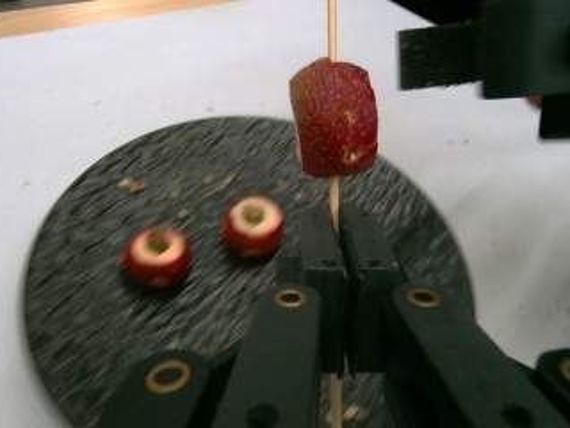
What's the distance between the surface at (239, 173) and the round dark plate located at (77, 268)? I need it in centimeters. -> About 10.3 centimeters apart.
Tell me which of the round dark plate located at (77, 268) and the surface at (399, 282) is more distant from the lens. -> It would be the round dark plate located at (77, 268).
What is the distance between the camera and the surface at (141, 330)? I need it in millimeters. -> 164 millimeters from the camera.
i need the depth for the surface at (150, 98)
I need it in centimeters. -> 29.4 centimeters.
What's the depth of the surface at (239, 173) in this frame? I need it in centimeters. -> The depth is 23.7 centimeters.
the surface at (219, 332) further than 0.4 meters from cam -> no
